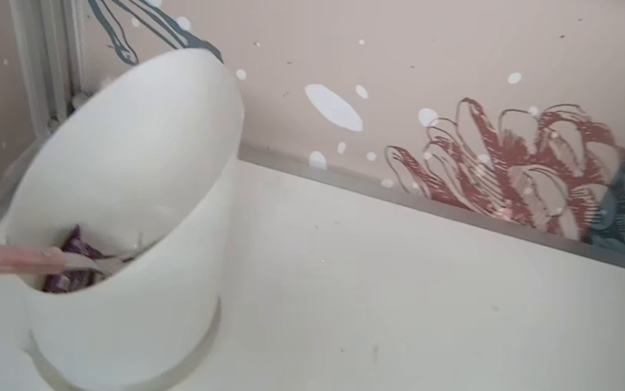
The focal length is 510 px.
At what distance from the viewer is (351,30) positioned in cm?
42.8

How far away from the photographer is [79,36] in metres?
0.465

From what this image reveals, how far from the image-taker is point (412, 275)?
1.443 ft

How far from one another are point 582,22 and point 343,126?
221 millimetres

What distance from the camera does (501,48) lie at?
0.421 metres

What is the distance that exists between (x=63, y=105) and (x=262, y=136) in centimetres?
19.4

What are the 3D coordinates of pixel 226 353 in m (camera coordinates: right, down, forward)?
(-0.058, 0.099, 0.364)

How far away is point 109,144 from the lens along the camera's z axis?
12.15 inches

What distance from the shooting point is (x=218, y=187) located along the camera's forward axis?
0.767ft

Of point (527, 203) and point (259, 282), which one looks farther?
point (527, 203)

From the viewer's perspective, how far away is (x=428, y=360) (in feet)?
1.278

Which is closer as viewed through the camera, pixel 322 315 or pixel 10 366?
pixel 10 366

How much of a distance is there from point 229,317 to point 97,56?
26.3 centimetres

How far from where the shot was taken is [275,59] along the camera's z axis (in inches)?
17.93

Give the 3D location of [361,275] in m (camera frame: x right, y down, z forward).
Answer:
(0.041, 0.059, 0.430)

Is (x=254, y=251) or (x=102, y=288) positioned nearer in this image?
(x=102, y=288)

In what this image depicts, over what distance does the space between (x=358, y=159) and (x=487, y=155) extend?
0.126m

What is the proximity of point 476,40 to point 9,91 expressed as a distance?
0.411m

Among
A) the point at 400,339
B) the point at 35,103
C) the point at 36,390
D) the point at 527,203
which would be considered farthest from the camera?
the point at 527,203

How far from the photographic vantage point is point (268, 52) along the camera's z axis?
1.483 ft

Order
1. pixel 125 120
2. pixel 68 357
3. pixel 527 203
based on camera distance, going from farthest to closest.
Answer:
pixel 527 203, pixel 125 120, pixel 68 357

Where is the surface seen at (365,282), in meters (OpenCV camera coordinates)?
(0.044, 0.064, 0.426)

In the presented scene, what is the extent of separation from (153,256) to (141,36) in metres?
0.287
